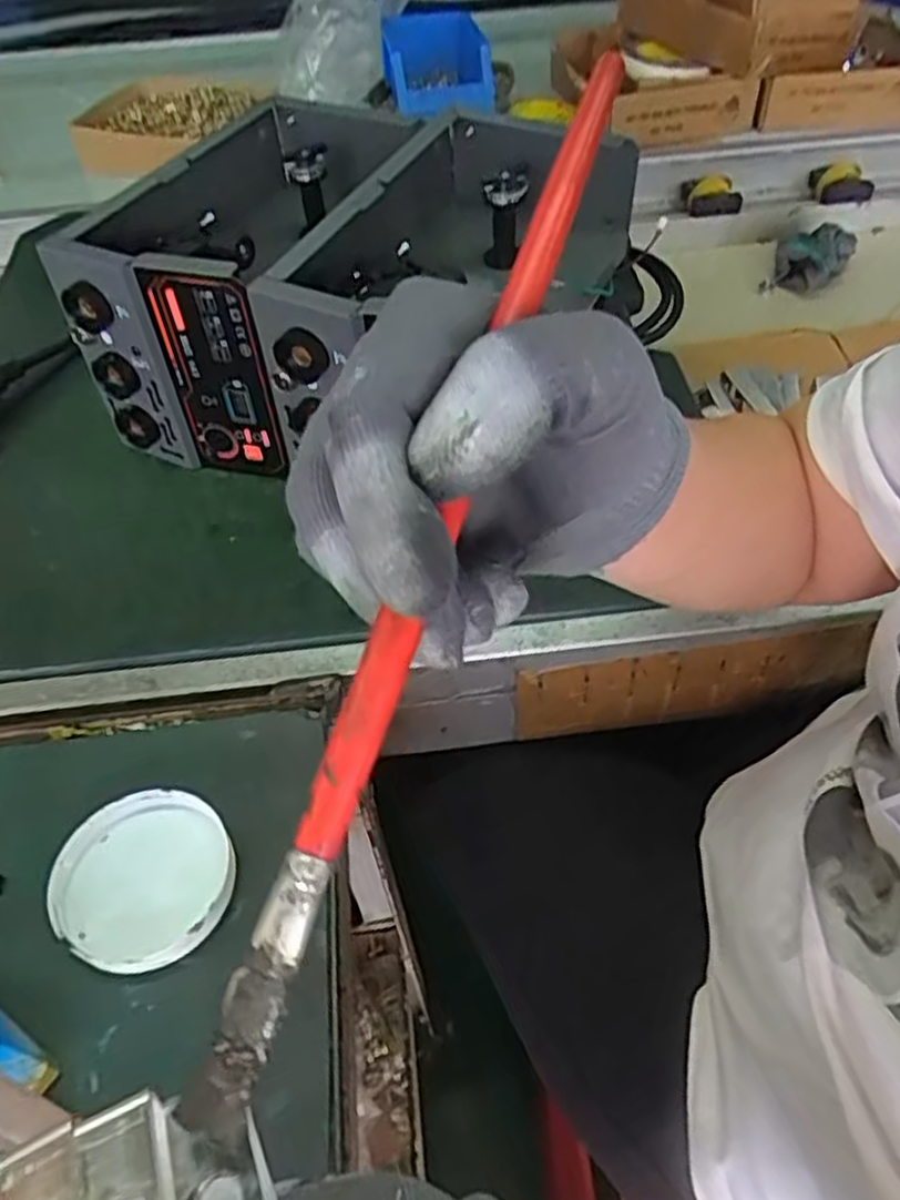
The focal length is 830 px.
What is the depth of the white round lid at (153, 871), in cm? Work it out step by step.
Opposite edges: (46, 883), (235, 882)
Real span ≈ 9.4 cm
Apparent span = sqrt((235 - 46)^2 + (883 - 882)^2) = 189 px
Distance from the camera = focal length * real span / apparent span = 830 * 9.4 / 189 = 41.3 cm
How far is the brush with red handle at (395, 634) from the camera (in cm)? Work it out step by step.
Opposite edges: (613, 47), (203, 1133)
Real span ≈ 26.5 cm
Apparent span = sqrt((613 - 203)^2 + (1133 - 47)^2) = 1161 px
Distance from the camera = focal length * real span / apparent span = 830 * 26.5 / 1161 = 18.9 cm
